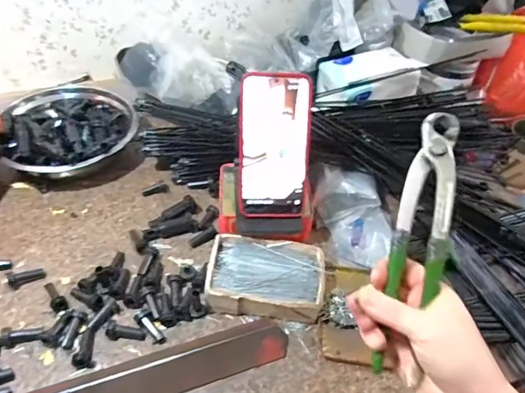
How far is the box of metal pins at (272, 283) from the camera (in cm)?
50.6
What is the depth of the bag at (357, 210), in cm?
57.8
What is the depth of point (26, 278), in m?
0.503
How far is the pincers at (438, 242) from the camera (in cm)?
32.6
